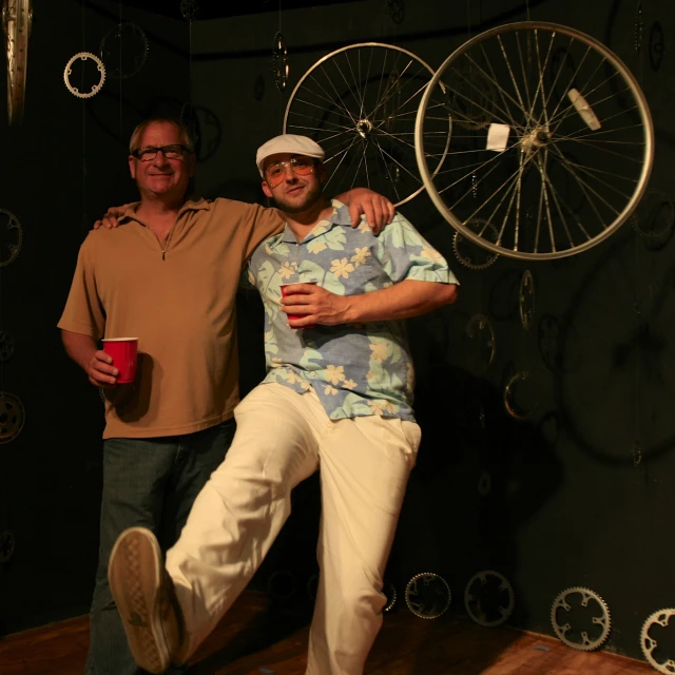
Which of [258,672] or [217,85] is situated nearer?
[258,672]

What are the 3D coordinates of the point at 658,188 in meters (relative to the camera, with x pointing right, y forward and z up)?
(1.13, 3.04, 0.53)

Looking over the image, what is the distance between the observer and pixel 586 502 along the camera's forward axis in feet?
10.8

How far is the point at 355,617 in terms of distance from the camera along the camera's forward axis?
8.06 feet

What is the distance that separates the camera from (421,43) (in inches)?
145

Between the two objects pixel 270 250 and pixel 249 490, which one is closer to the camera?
pixel 249 490

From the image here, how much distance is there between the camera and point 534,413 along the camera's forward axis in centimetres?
346

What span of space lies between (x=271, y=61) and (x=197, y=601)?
258cm

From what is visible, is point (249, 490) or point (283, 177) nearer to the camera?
point (249, 490)

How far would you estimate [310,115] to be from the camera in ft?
12.6

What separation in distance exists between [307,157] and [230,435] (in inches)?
40.6

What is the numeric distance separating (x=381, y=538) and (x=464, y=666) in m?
0.97

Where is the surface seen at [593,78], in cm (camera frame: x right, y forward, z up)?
(96, 325, 98)

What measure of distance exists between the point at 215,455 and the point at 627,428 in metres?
1.50

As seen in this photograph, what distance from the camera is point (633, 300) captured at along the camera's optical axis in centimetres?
315

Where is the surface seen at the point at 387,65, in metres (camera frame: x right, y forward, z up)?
(0.22, 3.72, 1.17)

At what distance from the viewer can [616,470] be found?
3.20 meters

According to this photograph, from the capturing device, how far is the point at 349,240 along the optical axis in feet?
9.05

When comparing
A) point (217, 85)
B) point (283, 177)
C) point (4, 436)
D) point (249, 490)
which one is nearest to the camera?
point (249, 490)

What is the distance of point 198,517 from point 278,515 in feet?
0.92

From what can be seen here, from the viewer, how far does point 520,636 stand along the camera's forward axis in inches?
135

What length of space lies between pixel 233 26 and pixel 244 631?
268cm

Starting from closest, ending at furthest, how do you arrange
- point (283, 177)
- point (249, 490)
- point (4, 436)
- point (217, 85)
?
point (249, 490), point (283, 177), point (4, 436), point (217, 85)
